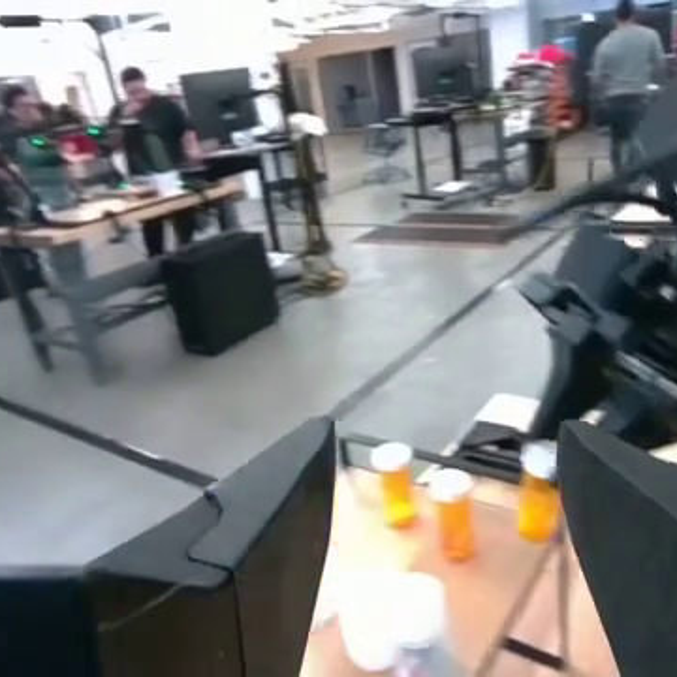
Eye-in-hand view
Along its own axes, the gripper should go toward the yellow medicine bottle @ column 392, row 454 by 0.7 inches to the left and 6.9 inches down.
